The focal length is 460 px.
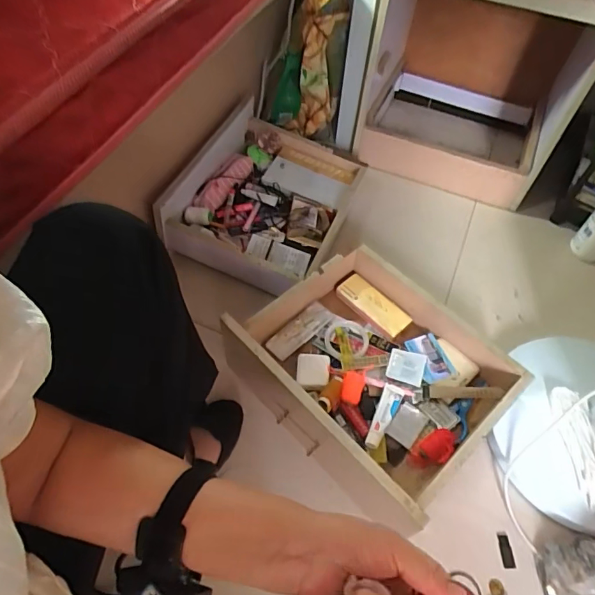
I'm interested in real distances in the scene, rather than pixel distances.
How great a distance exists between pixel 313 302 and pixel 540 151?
1.989 feet

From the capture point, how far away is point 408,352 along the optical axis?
79.4cm

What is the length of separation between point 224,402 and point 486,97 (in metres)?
1.033

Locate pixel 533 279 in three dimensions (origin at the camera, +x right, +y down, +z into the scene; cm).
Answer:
(52.4, -4.0, 103.2)

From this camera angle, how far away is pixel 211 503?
34.5cm

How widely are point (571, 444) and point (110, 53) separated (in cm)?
84.7

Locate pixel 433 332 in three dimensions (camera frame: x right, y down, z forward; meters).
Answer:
(0.242, 0.062, 0.824)

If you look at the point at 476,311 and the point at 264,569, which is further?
the point at 476,311

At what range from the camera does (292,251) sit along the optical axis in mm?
913

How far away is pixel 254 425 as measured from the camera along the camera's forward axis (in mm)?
754

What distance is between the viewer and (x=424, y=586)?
0.317 metres

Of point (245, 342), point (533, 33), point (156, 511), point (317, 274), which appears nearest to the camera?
point (156, 511)

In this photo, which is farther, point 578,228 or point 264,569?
point 578,228

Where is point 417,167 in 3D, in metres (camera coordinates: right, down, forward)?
(0.286, -0.309, 1.104)

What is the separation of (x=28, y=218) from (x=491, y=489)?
0.750 metres

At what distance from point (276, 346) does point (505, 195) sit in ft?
2.158

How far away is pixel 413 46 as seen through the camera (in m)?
1.170

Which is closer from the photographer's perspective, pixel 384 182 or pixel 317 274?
pixel 317 274

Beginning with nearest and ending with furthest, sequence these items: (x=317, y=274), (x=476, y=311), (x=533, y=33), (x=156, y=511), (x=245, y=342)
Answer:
1. (x=156, y=511)
2. (x=245, y=342)
3. (x=317, y=274)
4. (x=476, y=311)
5. (x=533, y=33)

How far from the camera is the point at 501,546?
685 mm

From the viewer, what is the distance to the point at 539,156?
3.269 ft

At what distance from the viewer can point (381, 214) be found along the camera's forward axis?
103.9cm

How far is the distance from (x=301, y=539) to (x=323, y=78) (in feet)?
3.215
